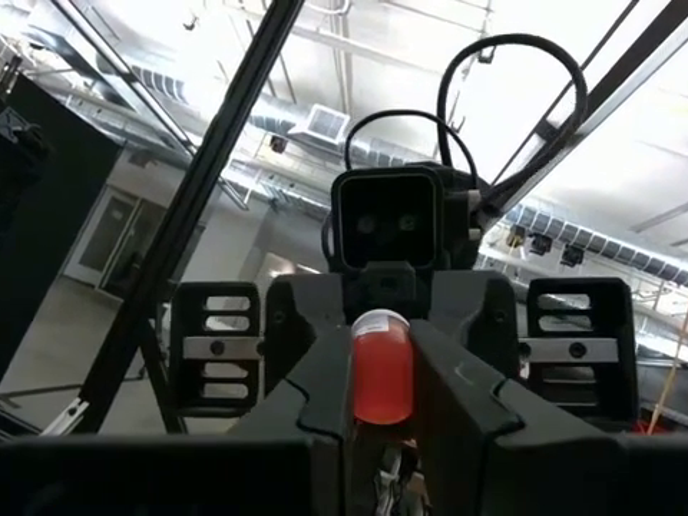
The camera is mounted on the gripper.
point <407, 340> distance from viewpoint: 0.10 m
point <211, 376> distance from viewpoint: 0.20 m
point <672, 135> distance from viewpoint: 2.54 m
point <478, 102> distance from viewpoint: 2.91 m
point <198, 369> distance from viewpoint: 0.20 m
point <277, 392> distance from viewpoint: 0.07 m
point <513, 93> observed depth: 2.73 m
